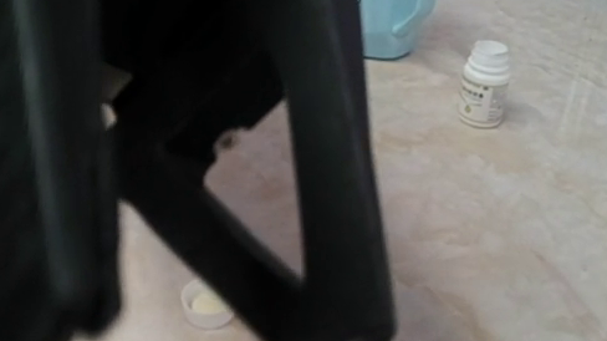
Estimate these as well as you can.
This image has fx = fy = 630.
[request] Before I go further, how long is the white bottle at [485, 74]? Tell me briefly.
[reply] Around 0.061 metres long.
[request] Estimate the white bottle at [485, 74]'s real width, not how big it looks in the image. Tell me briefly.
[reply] Best guess: 0.033 metres.
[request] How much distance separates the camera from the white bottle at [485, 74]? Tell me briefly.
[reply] Around 0.420 metres.
